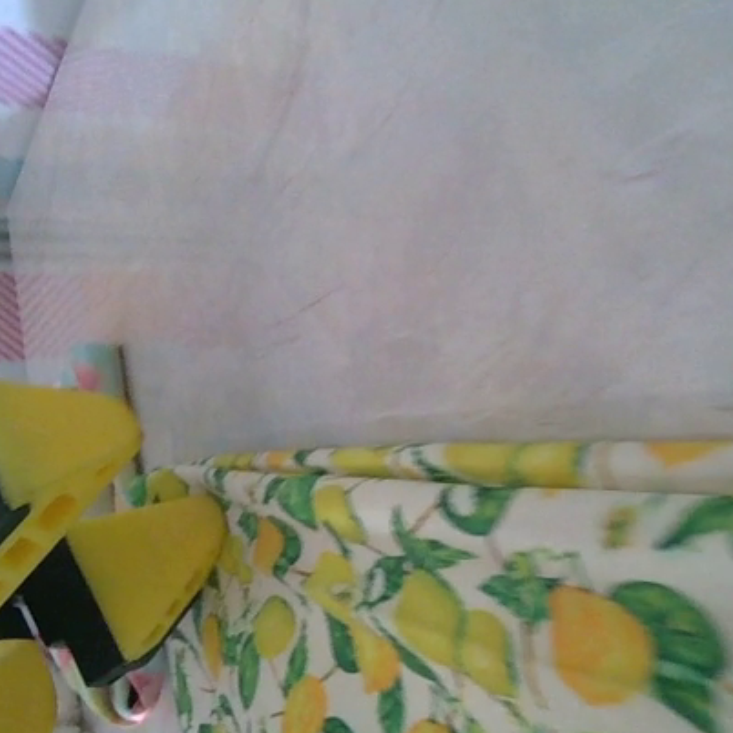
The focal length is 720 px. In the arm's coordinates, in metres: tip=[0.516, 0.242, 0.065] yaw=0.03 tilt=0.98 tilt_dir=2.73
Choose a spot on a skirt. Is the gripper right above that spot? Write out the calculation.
Skirt: pixel (549, 640)
Spot straight below the gripper: (600, 606)
Gap right in the picture ≈ -0.011 m
Gap up in the picture ≈ -0.010 m
Picture right, in the arm's axes = (cos(yaw), sin(yaw)) = (cos(0.03), sin(0.03)) = (1.000, 0.030)
Picture up, in the arm's axes = (-sin(yaw), cos(yaw)) = (-0.030, 1.000)
Move = gap right × picture right + gap up × picture up = -0.011 × (1.000, 0.030) + (-0.010) × (-0.030, 1.000) = (-0.011, -0.010) m
Target = tip + move = (0.516, 0.242) + (-0.011, -0.010) = (0.505, 0.232) m
Length of the move = √((-0.011)² + (-0.010)²) = 0.015 m
Lined up (within 0.02 m)? 0.015 < 0.02, so yes
